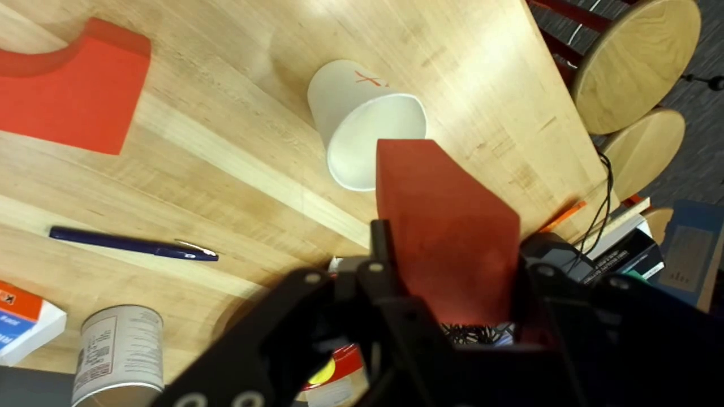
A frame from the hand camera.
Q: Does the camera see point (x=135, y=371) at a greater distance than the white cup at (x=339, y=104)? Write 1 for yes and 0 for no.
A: 1
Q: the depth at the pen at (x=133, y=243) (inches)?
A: 14.6
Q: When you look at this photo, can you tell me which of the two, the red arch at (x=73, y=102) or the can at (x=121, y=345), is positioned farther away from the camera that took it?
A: can
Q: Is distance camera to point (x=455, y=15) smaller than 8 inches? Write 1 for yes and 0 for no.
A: 0
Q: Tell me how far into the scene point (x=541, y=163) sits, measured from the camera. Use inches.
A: 20.8
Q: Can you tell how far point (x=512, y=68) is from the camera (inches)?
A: 16.1
